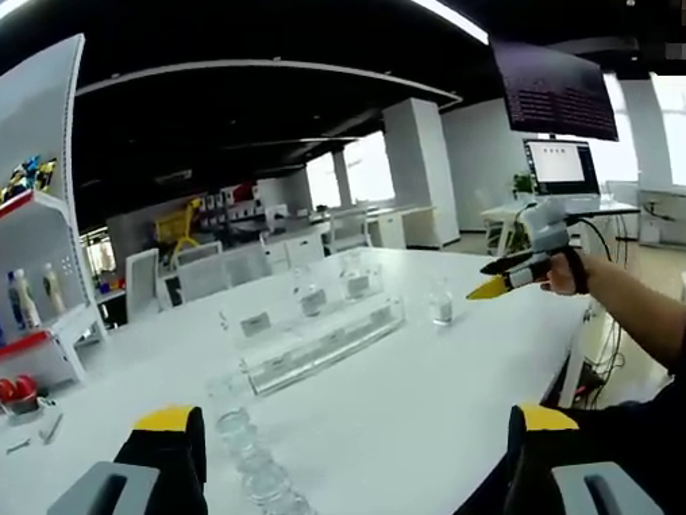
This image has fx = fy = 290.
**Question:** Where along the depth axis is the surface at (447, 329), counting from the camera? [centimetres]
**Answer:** About 52.0 centimetres

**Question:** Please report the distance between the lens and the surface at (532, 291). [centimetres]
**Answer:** About 58.5 centimetres

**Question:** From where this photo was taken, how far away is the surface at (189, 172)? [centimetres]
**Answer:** About 519.5 centimetres

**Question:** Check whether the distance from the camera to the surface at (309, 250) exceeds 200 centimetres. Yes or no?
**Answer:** Yes

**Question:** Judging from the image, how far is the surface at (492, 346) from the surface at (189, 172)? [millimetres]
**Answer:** About 6216 millimetres

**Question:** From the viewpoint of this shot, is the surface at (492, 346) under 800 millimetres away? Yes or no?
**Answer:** Yes

